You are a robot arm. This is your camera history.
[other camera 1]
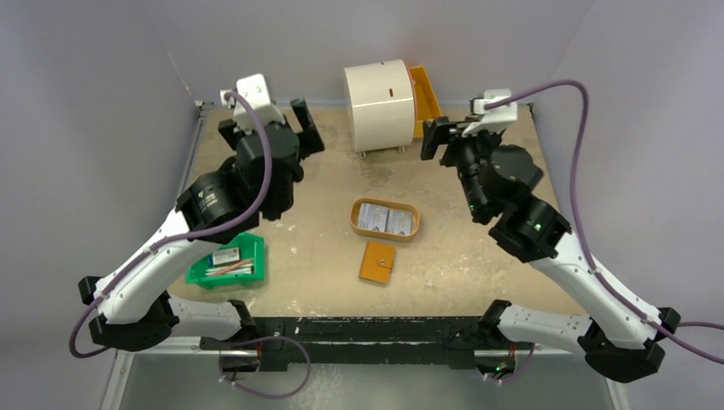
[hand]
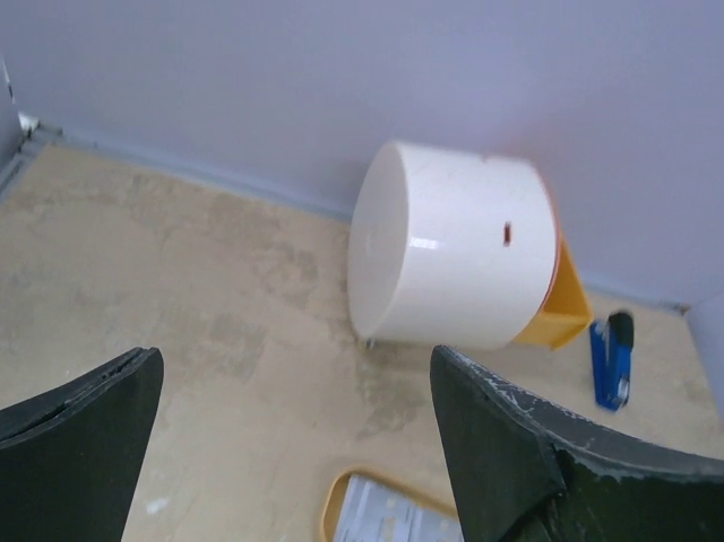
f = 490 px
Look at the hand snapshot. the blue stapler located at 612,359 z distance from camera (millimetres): 706
